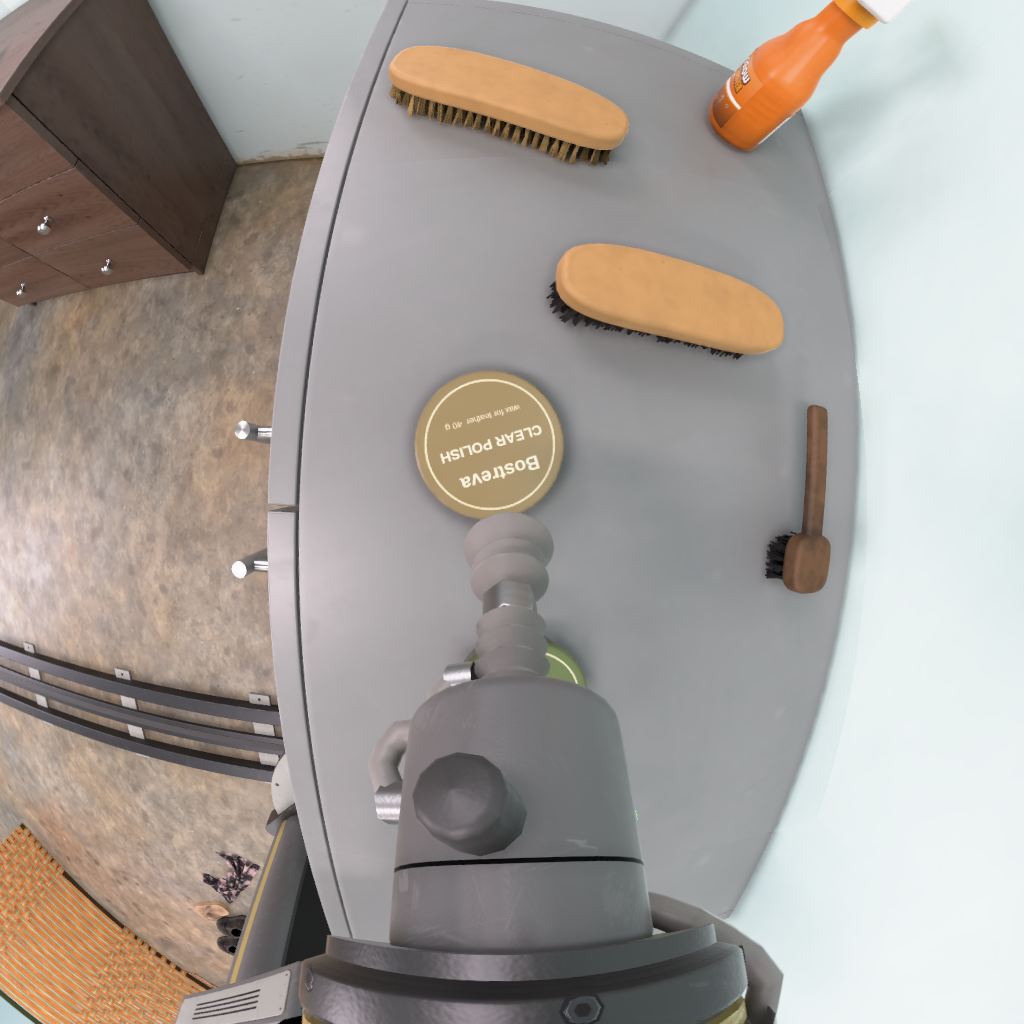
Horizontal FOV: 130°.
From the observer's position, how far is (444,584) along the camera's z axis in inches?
9.55

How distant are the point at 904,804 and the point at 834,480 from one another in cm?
26.3

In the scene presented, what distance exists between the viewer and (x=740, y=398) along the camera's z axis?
267mm

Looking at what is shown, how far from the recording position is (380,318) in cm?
22.5

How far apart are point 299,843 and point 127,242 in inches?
51.97

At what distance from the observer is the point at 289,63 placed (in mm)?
528

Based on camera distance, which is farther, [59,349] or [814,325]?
[59,349]

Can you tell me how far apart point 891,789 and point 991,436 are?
26.3cm

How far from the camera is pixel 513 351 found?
0.786 ft

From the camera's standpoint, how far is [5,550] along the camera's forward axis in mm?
781

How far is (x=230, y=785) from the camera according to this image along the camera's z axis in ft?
3.20

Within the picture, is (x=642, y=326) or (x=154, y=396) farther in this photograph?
(x=154, y=396)

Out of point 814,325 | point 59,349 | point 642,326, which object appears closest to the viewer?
point 642,326

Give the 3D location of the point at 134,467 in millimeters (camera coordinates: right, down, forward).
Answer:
(-975, -115, 879)

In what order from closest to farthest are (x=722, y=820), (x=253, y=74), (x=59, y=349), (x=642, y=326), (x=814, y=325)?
(x=642, y=326), (x=814, y=325), (x=722, y=820), (x=253, y=74), (x=59, y=349)

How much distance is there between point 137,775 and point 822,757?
1713 mm

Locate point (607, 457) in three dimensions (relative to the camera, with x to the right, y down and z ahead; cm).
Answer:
(5.5, -3.1, 25.4)

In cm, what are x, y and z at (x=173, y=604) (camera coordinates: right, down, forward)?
(-87.5, 23.9, 92.4)

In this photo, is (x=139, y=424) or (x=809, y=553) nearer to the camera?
(x=809, y=553)

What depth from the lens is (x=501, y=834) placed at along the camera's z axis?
0.04 metres

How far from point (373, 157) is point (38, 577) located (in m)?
1.54

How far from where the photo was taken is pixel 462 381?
0.21m

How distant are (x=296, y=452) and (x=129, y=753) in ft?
4.92
